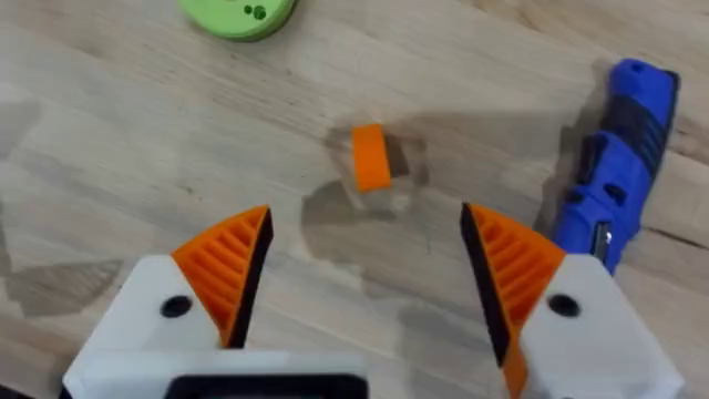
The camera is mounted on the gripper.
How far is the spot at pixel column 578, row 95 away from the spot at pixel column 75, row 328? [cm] 46.3 centimeters
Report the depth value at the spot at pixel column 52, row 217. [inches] 13.7 inches
